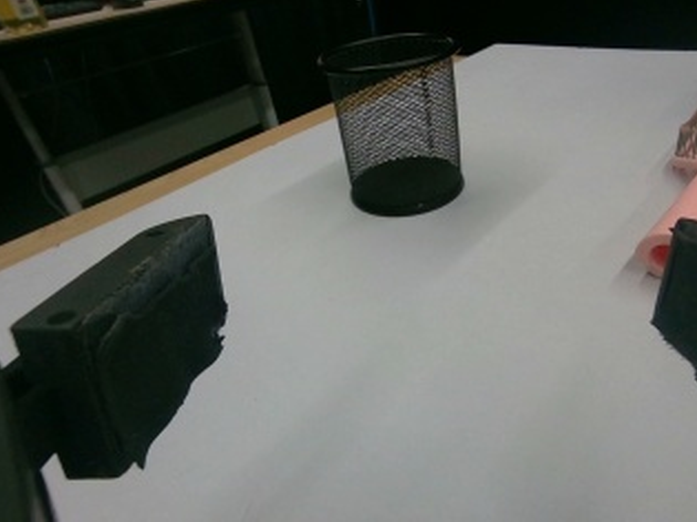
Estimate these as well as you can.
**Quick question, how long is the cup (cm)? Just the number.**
12.8

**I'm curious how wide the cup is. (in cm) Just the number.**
7.8

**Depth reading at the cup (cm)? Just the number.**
26.9

